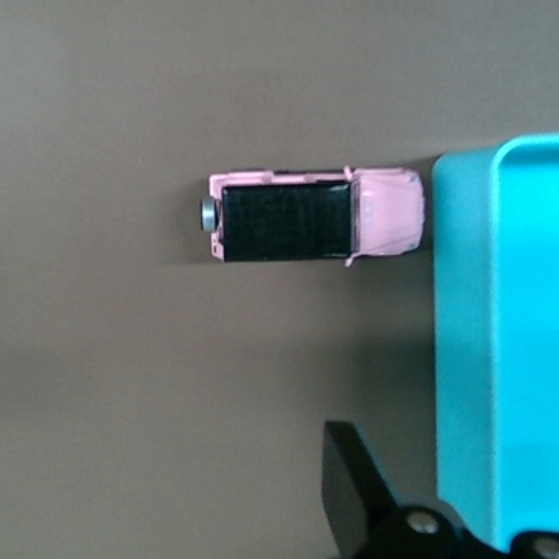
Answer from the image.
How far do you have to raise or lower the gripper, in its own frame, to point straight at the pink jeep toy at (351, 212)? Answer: Up 0.049 meters.
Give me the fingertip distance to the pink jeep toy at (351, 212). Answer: ~0.139 meters.
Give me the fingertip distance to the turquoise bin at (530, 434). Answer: ~0.248 meters.
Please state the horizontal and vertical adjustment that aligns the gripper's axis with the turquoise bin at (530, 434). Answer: Right 0.191 meters / down 0.074 meters.
